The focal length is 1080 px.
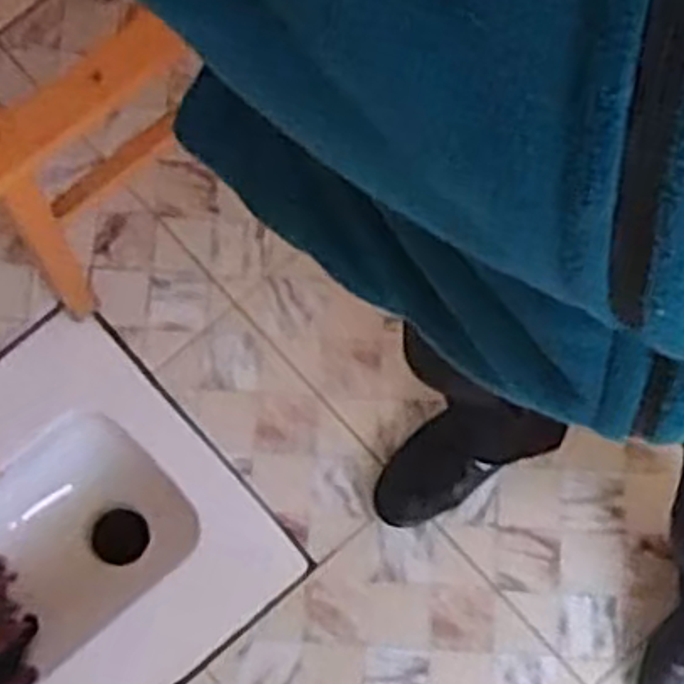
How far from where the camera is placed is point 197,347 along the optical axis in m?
1.268

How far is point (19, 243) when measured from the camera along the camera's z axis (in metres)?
1.295

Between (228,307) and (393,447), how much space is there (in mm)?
256

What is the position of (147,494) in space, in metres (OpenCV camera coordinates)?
(-0.250, 0.197, 1.373)

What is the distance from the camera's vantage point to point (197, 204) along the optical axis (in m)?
1.311

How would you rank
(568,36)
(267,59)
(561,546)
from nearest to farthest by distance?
(568,36), (267,59), (561,546)

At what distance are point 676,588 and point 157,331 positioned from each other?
0.655m

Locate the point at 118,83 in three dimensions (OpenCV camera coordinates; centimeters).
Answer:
(-21.0, -24.0, 105.0)

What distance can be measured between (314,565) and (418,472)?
156mm

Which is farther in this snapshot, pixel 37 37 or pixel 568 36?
pixel 37 37

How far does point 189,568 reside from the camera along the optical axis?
1206mm

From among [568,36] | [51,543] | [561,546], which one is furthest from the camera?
[51,543]

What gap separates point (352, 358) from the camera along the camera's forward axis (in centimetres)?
126.6

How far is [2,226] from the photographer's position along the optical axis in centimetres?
129.5

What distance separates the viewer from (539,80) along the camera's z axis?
0.588 ft

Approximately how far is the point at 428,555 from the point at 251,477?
21.8cm

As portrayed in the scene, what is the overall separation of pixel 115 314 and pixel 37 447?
0.596 feet

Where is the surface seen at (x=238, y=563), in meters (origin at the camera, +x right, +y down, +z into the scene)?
(-0.117, 0.250, 1.195)

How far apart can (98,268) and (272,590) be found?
1.414 ft

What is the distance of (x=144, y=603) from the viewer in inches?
47.18

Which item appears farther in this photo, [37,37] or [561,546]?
[37,37]

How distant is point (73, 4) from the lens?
4.576 ft

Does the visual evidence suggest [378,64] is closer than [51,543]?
Yes
